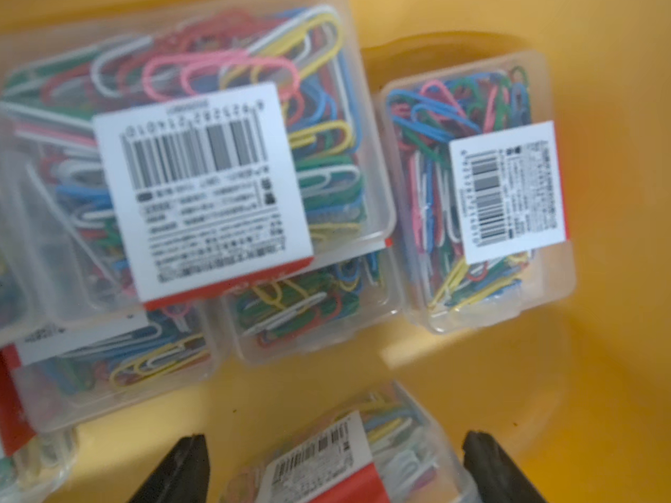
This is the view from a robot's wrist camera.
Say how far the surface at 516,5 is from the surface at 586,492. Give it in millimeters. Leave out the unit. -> 132
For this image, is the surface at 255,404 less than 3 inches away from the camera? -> No.
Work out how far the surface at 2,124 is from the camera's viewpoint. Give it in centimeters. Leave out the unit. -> 6.0
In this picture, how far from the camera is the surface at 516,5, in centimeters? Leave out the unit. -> 9.2
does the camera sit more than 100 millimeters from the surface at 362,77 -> No.
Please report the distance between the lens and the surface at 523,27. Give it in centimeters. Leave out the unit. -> 9.7
